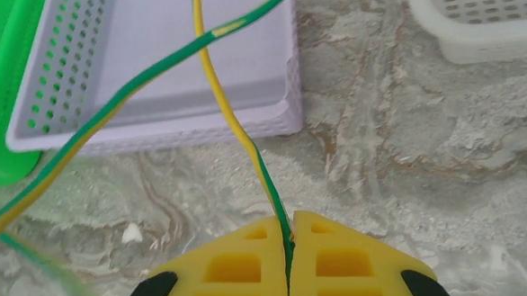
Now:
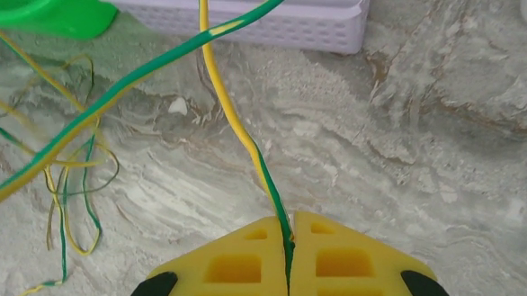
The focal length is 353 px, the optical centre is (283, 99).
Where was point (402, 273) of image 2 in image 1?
on the gripper
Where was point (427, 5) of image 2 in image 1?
[355, 64]
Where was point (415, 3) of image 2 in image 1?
[343, 64]
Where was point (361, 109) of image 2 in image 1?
[320, 189]
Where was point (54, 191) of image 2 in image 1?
out of view
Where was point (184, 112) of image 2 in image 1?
[140, 239]
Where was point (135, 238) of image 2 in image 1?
out of view
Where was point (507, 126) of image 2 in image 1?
[464, 170]
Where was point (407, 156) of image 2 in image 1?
[378, 227]
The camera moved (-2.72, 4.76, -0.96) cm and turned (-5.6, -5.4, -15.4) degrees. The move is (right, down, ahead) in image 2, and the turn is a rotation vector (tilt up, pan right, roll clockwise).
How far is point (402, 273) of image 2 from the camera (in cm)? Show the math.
In image 1: it moves with the camera, so can't triangulate
Depth by eye ≈ 6.2 cm
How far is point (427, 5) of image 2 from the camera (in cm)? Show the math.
In image 1: (355, 64)
Lens distortion: small
Corrected for the turn = (355, 64) rotated by (5.6, 5.4, 15.4) degrees = (403, 54)
Disparity in y = 54 − 5 = 49 px
Pixels from centre = 54 − 99 = -45 px
Depth = (focal length × move down − pixels from centre × move ahead) ÷ disparity = (353 × 4.76 − (-45) × (-0.96)) ÷ 49 = (1680.28 − 43.2) ÷ 49 = 1637.08 ÷ 49 = 33.4 cm
